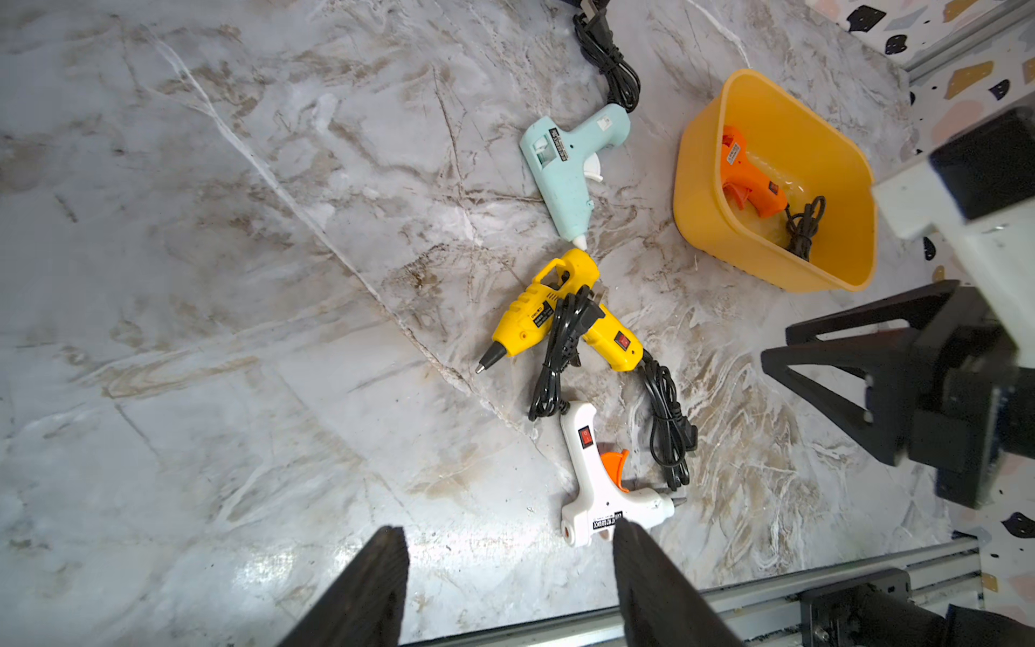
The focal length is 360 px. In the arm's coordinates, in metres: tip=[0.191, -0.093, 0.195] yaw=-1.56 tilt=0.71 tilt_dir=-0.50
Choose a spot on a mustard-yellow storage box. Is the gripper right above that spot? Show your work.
Mustard-yellow storage box: at (694, 190)
Spot straight below the gripper: (413, 444)
Offset right in the image ≈ 0.248 m
Offset up in the image ≈ 0.211 m
Image right, in the arm's axes = (cos(yaw), sin(yaw)) = (cos(-1.56), sin(-1.56)) = (0.011, -1.000)
Image up, in the arm's axes = (-sin(yaw), cos(yaw)) = (1.000, 0.011)
Move = offset right * image right + offset up * image up = 0.248 * (0.011, -1.000) + 0.211 * (1.000, 0.011) = (0.214, -0.246) m
Target = tip + move = (0.191, -0.093) + (0.214, -0.246) = (0.405, -0.339) m
Distance to move = sqrt(0.214^2 + (-0.246)^2) = 0.326 m
Lined up (within 0.02 m)? 0.326 >= 0.02, so no
